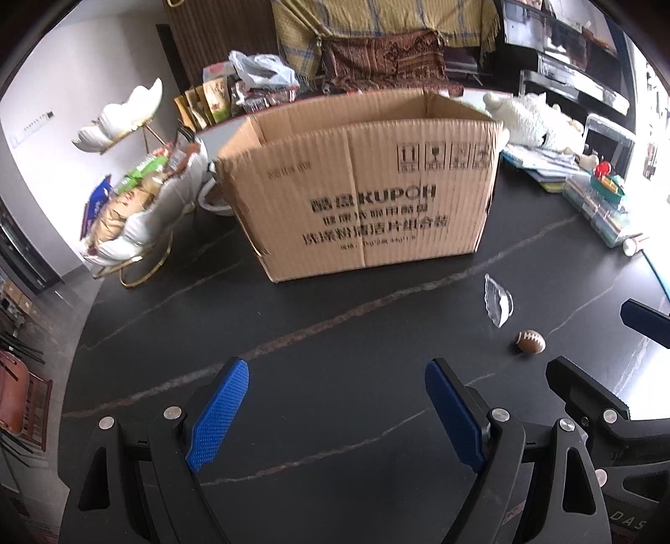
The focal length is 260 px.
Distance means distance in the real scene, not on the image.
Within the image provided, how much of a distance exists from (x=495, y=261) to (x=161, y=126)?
3574 mm

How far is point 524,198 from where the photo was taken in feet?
1.001

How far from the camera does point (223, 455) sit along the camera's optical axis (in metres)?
0.182

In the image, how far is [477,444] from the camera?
2.37 inches

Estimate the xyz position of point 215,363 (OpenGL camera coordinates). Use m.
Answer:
(-0.123, -0.075, -0.239)

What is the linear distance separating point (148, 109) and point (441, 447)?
0.603 metres

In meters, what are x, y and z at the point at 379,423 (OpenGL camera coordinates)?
(0.034, -0.105, -0.184)

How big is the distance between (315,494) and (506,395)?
176 millimetres

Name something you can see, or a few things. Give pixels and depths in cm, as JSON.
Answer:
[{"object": "white shell-shaped snack stand", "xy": [162, 207], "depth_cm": 26.8}]

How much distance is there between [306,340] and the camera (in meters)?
0.239

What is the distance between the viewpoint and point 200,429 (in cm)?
6.7

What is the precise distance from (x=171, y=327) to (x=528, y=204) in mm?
532

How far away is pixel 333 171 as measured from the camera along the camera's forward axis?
0.177m

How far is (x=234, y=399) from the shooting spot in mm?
99

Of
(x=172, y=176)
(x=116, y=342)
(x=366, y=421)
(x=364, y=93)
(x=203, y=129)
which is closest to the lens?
(x=366, y=421)

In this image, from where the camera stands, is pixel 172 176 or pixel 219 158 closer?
pixel 219 158

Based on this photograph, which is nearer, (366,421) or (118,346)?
(366,421)

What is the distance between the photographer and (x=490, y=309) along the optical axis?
0.220 metres
